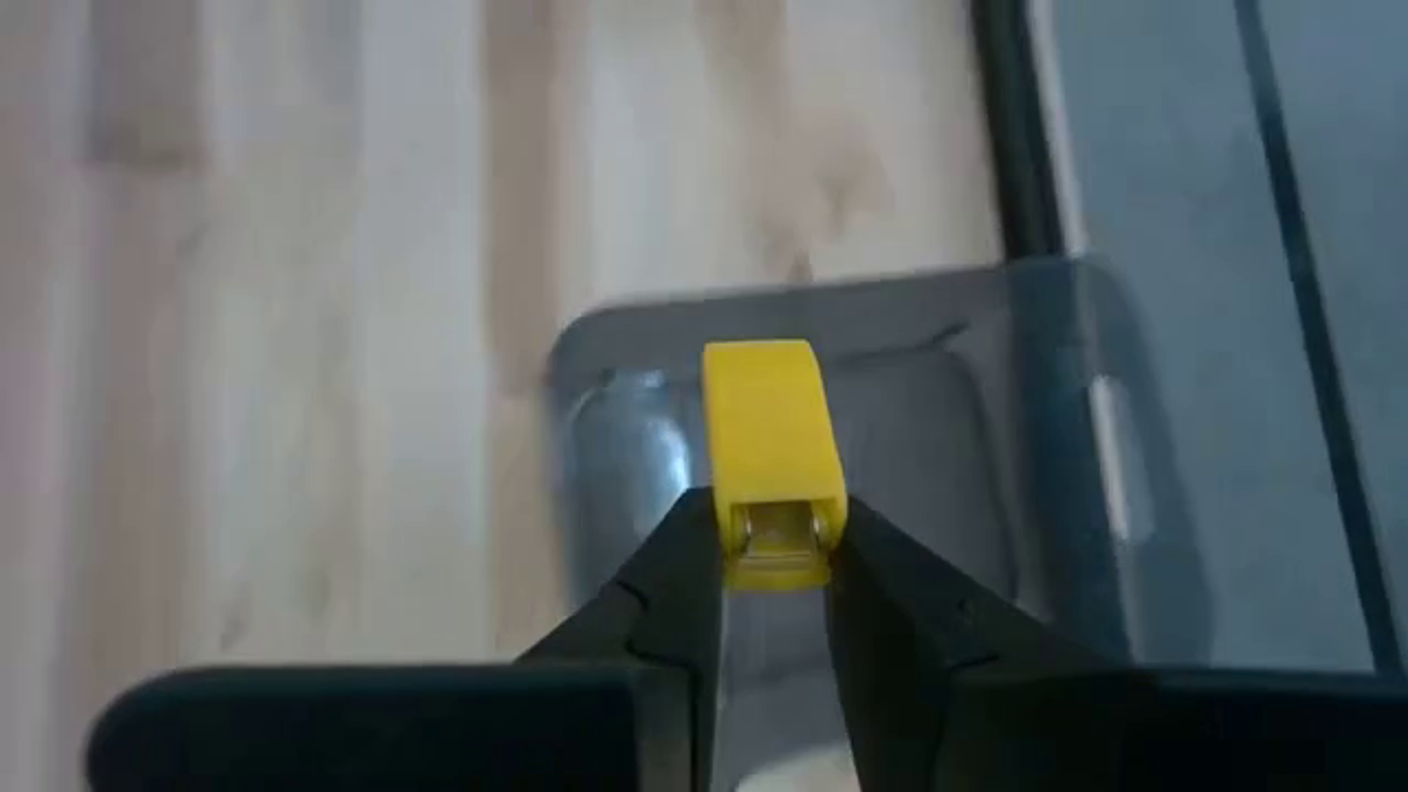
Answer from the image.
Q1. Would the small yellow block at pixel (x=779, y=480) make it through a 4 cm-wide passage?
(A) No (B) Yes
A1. (B)

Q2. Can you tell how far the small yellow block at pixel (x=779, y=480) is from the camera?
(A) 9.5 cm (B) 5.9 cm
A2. (A)

